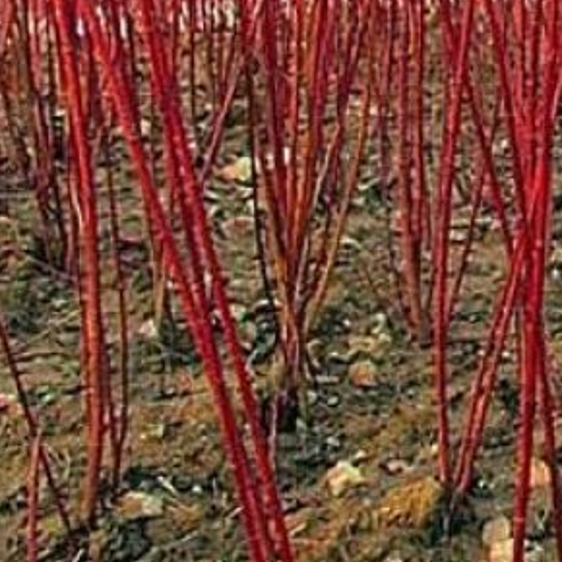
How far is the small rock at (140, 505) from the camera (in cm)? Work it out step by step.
Opposite edges: (117, 505), (164, 505)
Actual size ≈ 4.4 cm
Size in the image = 164 − 117 = 47 px
Focal length ≈ 1380 px
Distance = focal length × actual size / size in the image = 1380 × 4.4 / 47 = 129.2 cm
